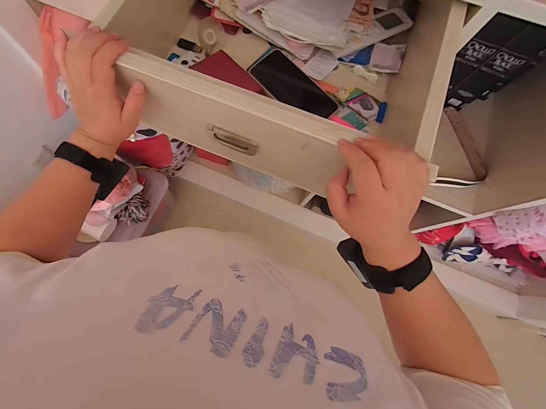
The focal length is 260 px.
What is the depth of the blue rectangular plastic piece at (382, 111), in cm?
44.8
